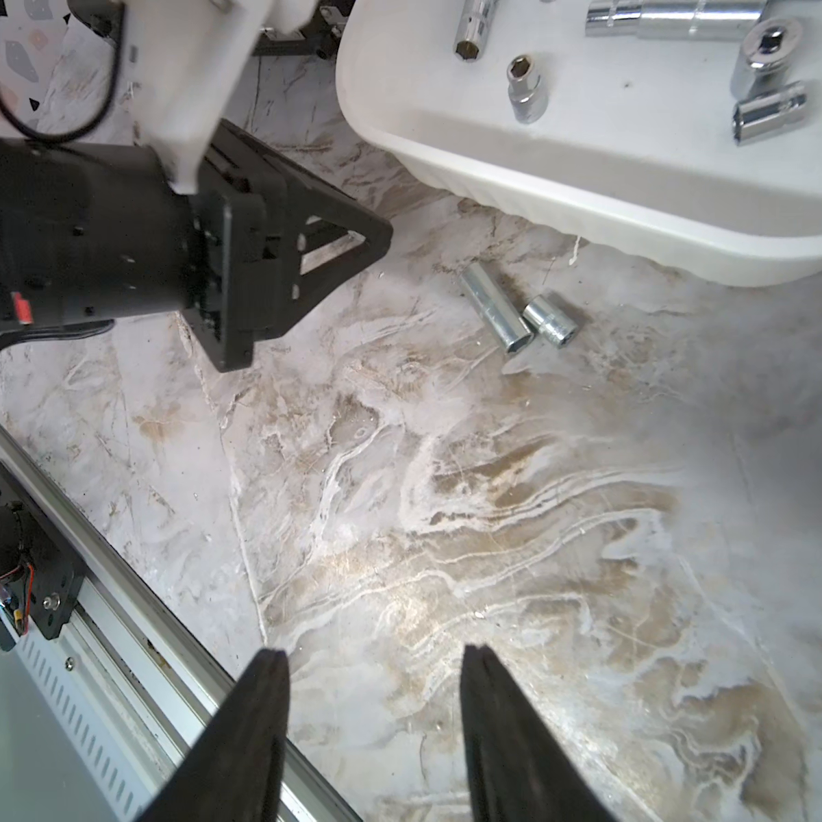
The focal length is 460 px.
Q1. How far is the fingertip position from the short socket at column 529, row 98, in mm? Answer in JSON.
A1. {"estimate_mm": 249}

